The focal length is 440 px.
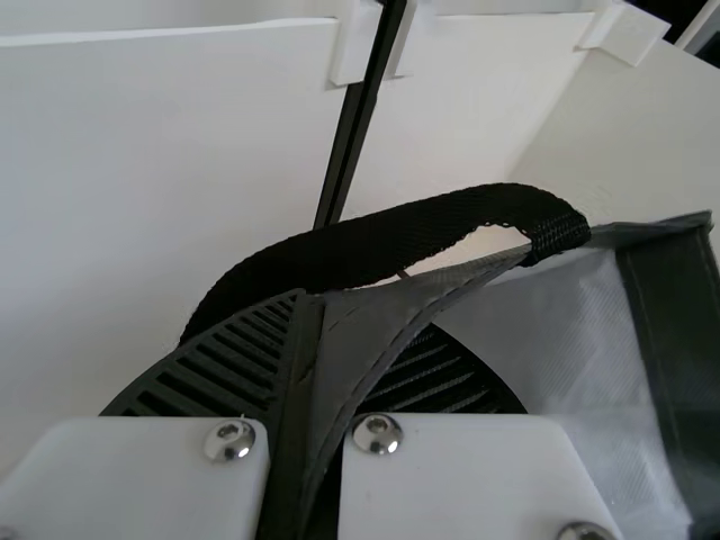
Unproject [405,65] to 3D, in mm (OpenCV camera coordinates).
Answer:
(42, -181, 401)

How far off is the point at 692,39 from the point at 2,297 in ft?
4.007

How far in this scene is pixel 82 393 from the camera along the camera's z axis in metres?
0.422

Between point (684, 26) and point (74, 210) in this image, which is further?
point (684, 26)

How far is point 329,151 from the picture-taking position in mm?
424

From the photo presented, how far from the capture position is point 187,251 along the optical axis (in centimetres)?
38.6

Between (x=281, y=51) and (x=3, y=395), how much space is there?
1.155 feet

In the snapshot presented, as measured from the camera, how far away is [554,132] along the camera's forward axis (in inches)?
30.47

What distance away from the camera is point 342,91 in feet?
1.236

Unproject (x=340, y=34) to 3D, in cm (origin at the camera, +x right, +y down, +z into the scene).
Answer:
(-1.5, -17.3, 33.1)

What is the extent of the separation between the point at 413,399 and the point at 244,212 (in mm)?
344

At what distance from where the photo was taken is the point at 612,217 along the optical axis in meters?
0.752

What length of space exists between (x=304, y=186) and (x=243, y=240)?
0.261 feet

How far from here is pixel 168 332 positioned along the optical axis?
45.0cm

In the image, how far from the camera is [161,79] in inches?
10.34

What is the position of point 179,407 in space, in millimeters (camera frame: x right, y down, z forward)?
(-33, 27, 80)

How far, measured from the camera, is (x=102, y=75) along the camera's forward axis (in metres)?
0.239

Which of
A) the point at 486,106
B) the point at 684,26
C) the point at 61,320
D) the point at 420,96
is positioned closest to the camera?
the point at 61,320

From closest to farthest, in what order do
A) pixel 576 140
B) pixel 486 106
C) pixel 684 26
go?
1. pixel 486 106
2. pixel 576 140
3. pixel 684 26

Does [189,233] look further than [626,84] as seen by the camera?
No

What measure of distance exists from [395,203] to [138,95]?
1.270 feet

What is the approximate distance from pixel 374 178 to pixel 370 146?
55 millimetres

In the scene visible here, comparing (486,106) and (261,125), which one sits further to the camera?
(486,106)
